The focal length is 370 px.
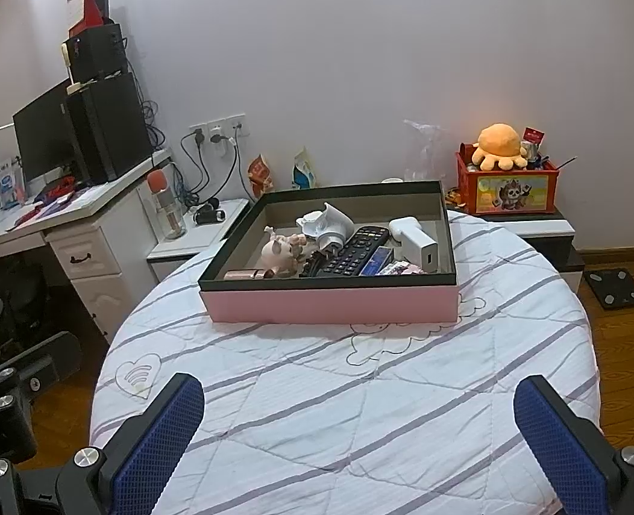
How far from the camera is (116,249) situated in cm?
112.7

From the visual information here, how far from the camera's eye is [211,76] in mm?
1272

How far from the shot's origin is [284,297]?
38.9cm

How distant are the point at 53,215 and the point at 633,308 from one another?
224.7 cm

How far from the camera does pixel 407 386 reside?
302mm

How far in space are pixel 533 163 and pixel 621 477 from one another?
4.168 feet

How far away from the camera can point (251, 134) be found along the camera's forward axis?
1.378 metres

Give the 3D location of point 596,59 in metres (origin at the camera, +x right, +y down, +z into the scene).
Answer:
(1.010, -0.764, 0.943)

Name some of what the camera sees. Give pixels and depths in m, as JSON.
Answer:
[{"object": "pink-sided box", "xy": [331, 303], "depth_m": 0.380}, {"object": "piled remote", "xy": [355, 249], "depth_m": 0.475}]

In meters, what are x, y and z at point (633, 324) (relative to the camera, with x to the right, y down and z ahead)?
(1.224, 0.251, 1.041)

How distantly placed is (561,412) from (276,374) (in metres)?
0.298

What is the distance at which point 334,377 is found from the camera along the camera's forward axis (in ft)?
1.083

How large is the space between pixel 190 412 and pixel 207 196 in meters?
1.533

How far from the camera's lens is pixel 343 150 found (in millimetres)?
1348

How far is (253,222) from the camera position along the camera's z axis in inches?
21.85

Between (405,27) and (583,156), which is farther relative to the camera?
(583,156)

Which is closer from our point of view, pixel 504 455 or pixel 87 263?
pixel 504 455

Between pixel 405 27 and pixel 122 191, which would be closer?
pixel 405 27
